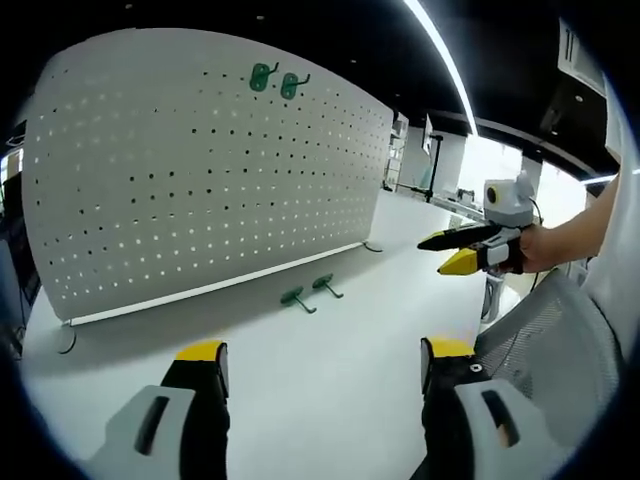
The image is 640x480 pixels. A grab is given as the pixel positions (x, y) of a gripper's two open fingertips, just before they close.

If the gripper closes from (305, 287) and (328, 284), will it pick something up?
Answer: No

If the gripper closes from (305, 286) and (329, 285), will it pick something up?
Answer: No

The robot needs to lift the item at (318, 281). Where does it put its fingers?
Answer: [[313, 278], [334, 289]]

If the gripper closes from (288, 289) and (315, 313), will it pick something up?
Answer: Yes

